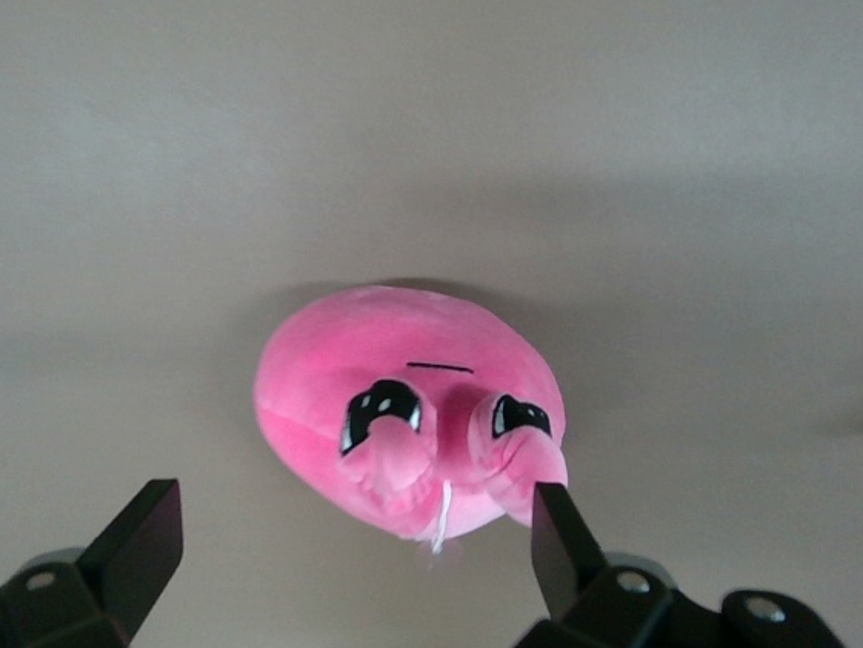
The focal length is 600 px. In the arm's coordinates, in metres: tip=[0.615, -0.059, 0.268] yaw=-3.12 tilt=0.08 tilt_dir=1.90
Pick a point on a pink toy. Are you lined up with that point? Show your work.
Pink toy: at (405, 400)
Spot straight below the gripper: (366, 384)
Offset right in the picture ≈ 0.018 m
Offset up in the picture ≈ -0.002 m
Picture right, in the arm's axes = (cos(yaw), sin(yaw)) = (cos(-3.12), sin(-3.12)) = (-1.000, -0.022)
Picture up, in the arm's axes = (-sin(yaw), cos(yaw)) = (0.022, -1.000)
Move = offset right × picture right + offset up × picture up = 0.018 × (-1.000, -0.022) + (-0.002) × (0.022, -1.000) = (-0.018, 0.002) m
Goal = tip + move = (0.615, -0.059) + (-0.018, 0.002) = (0.597, -0.057) m
Distance to move = √((-0.018)² + 0.002²) = 0.018 m
Lined up (within 0.02 m)? 0.018 < 0.02, so yes
